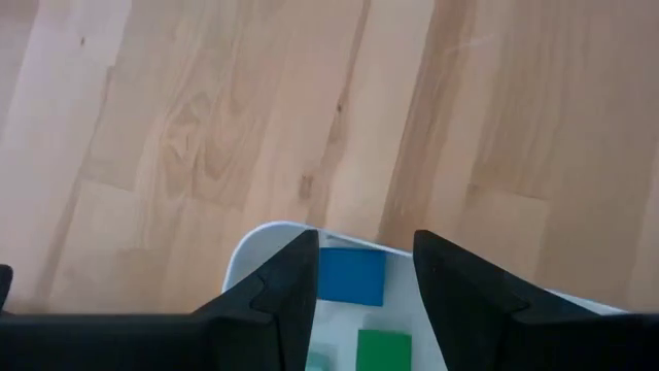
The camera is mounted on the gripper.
between pixel [249, 271] and the green block at [383, 346] which is further from camera The green block at [383, 346]
between the blue block at [351, 277] and pixel [203, 200] which is further from camera Pixel [203, 200]
between pixel [638, 184] and pixel [4, 215] which is further from camera Pixel [4, 215]
What's the z-distance of pixel [338, 336] from the camera in mm? 213 millimetres
the depth at pixel [628, 144] in mm? 190 millimetres
In this picture, how far from the camera is pixel [617, 49] in mm? 195 millimetres
Distance of the green block at [383, 346] relative to the blue block at [351, 277] in mm? 50 millimetres
